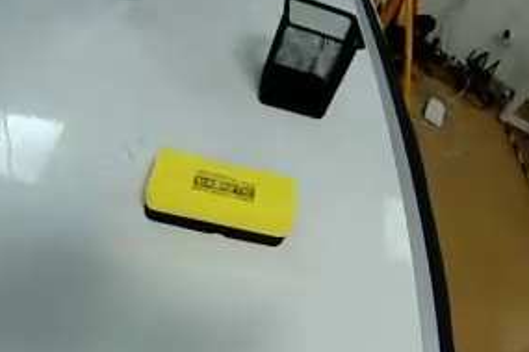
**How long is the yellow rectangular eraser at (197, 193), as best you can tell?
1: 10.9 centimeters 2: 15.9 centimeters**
1

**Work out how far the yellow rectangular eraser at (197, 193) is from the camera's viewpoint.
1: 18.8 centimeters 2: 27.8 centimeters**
2

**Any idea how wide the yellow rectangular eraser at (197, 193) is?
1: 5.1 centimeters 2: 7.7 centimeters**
1

